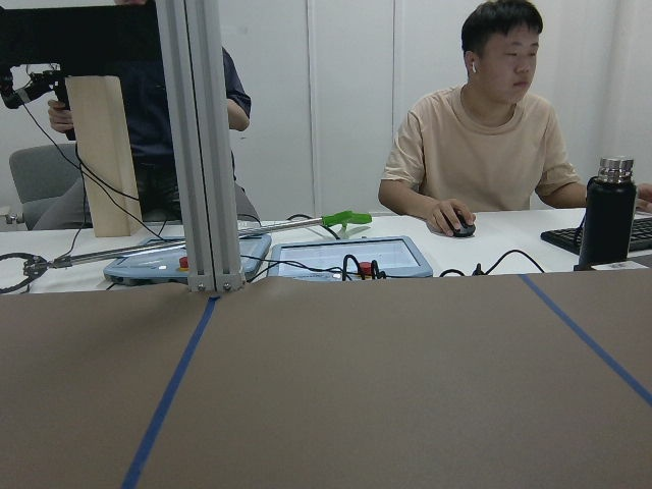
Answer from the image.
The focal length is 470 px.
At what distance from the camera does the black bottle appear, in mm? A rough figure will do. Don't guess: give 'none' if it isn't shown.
755 mm
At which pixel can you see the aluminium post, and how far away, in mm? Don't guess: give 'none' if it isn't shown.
199,143, 542 mm
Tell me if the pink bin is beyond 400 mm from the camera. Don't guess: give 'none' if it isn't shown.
none
